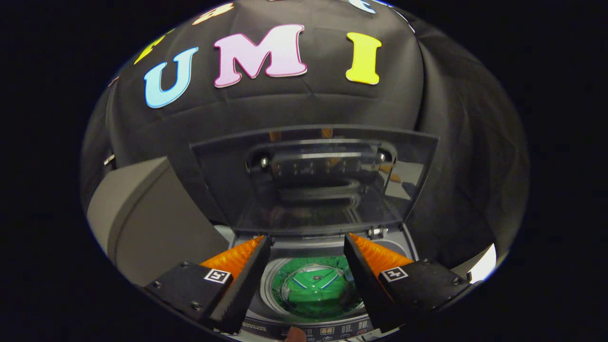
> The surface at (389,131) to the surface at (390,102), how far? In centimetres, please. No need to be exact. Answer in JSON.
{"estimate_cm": 53}
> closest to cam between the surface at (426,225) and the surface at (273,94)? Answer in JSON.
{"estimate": "surface at (273,94)"}
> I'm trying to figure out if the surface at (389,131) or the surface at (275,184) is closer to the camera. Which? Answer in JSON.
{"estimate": "surface at (389,131)"}
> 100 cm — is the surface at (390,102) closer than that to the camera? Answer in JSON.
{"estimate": true}
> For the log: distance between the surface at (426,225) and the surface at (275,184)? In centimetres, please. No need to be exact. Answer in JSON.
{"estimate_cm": 89}
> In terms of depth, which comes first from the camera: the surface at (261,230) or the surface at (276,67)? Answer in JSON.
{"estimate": "surface at (261,230)"}
